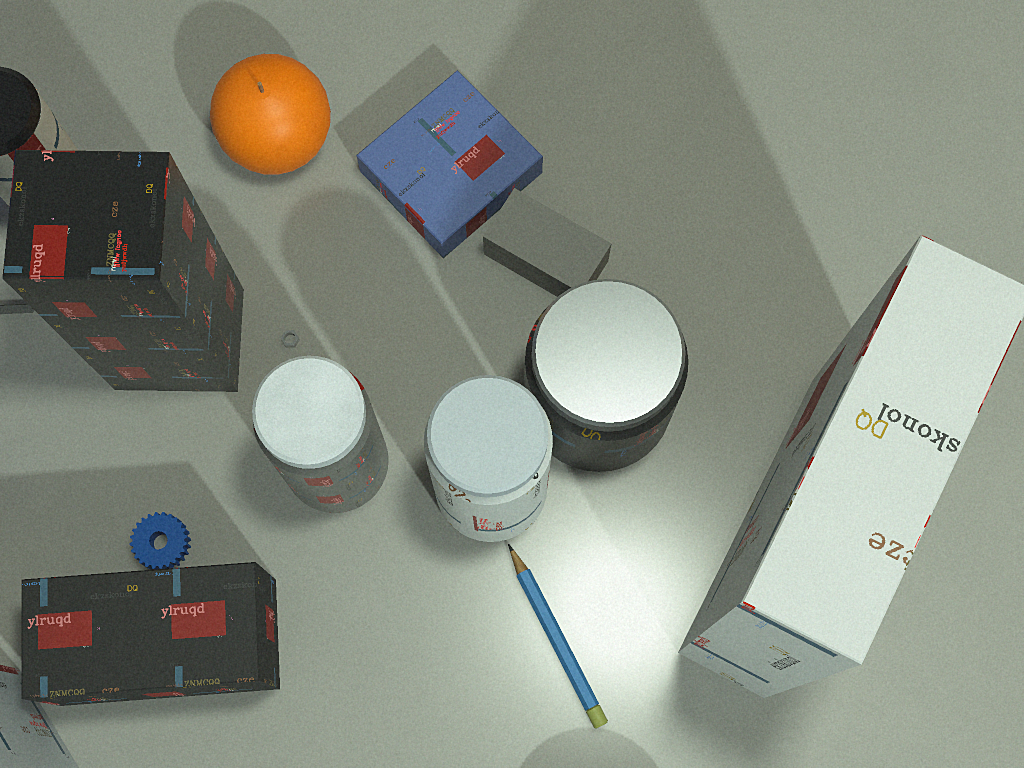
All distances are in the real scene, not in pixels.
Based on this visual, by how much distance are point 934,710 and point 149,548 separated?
46.3cm

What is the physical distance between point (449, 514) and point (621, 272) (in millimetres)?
195

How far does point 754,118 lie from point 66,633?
51.7cm

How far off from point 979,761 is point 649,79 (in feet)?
1.505

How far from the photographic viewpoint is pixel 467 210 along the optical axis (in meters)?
0.954

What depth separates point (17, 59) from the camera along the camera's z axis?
1009 mm

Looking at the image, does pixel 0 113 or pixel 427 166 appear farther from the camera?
pixel 427 166

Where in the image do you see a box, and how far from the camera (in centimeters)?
[149, 634], 84.3 centimeters

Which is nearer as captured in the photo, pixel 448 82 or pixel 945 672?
pixel 945 672

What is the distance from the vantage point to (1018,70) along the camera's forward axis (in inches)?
39.66

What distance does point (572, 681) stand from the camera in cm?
90.7

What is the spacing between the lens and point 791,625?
660 mm

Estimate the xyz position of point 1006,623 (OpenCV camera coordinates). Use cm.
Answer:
(28.8, 14.0, 92.1)

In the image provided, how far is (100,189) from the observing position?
2.474 feet

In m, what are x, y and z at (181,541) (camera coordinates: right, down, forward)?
(-0.192, 0.092, 0.920)

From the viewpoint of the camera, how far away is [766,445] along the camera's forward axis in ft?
3.108

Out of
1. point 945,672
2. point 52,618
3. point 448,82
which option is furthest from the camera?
point 448,82

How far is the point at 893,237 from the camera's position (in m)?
0.980
